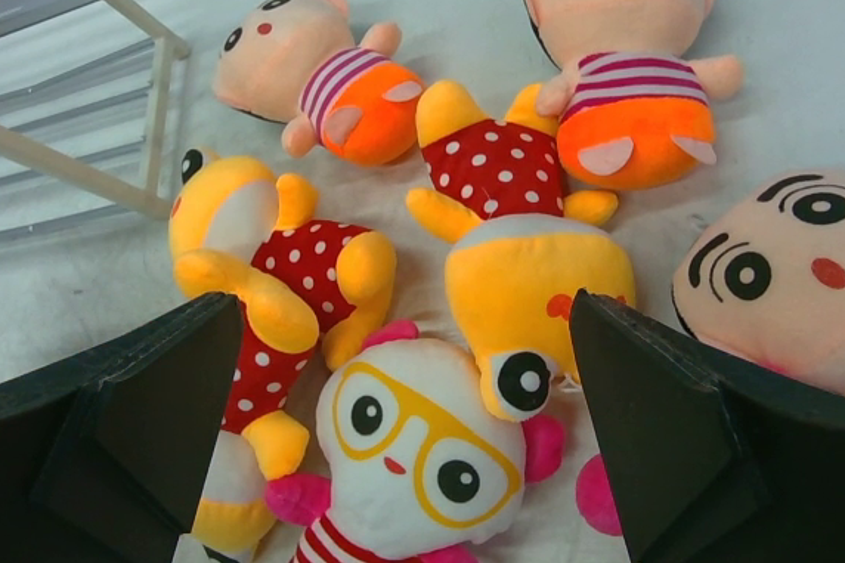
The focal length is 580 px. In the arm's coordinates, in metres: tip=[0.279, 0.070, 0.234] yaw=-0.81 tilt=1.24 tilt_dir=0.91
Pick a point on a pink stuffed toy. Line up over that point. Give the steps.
Pink stuffed toy: pixel (430, 473)
Spot straight below the gripper: (523, 361)
Gap right in the picture ≈ -0.048 m
Gap up in the picture ≈ -0.052 m
Picture right, in the arm's axes = (cos(yaw), sin(yaw)) = (cos(-0.81), sin(-0.81)) = (0.689, -0.724)
Picture up, in the arm's axes = (-sin(yaw), cos(yaw)) = (0.724, 0.689)
Move = gap right · picture right + gap up · picture up = -0.048 · (0.689, -0.724) + (-0.052) · (0.724, 0.689) = (-0.071, -0.001) m
Goal = tip + move = (0.279, 0.070) + (-0.071, -0.001) = (0.208, 0.069) m
Length of the move = √((-0.071)² + (-0.001)²) = 0.071 m
Lined up to begin with (within 0.02 m)? 0.071 ≥ 0.02, so no
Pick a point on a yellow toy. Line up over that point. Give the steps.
Yellow toy: pixel (529, 247)
Spot straight below the gripper: (523, 361)
Gap right in the picture ≈ 0.008 m
Gap up in the picture ≈ 0.055 m
Picture right, in the arm's axes = (cos(yaw), sin(yaw)) = (cos(-0.81), sin(-0.81)) = (0.689, -0.724)
Picture up, in the arm's axes = (-sin(yaw), cos(yaw)) = (0.724, 0.689)
Move = gap right · picture right + gap up · picture up = 0.008 · (0.689, -0.724) + 0.055 · (0.724, 0.689) = (0.045, 0.032) m
Goal = tip + move = (0.279, 0.070) + (0.045, 0.032) = (0.324, 0.102) m
Length of the move = √(0.045² + 0.032²) = 0.055 m
Lined up to begin with (within 0.02 m)? 0.055 ≥ 0.02, so no
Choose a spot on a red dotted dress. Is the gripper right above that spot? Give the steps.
Red dotted dress: pixel (495, 166)
Spot straight below the gripper: (523, 361)
Gap right in the picture ≈ -0.013 m
Gap up in the picture ≈ 0.115 m
Picture right, in the arm's axes = (cos(yaw), sin(yaw)) = (cos(-0.81), sin(-0.81)) = (0.689, -0.724)
Picture up, in the arm's axes = (-sin(yaw), cos(yaw)) = (0.724, 0.689)
Move = gap right · picture right + gap up · picture up = -0.013 · (0.689, -0.724) + 0.115 · (0.724, 0.689) = (0.074, 0.089) m
Goal = tip + move = (0.279, 0.070) + (0.074, 0.089) = (0.353, 0.159) m
Length of the move = √(0.074² + 0.089²) = 0.116 m
Lined up (within 0.02 m)? 0.116 ≥ 0.02, so no
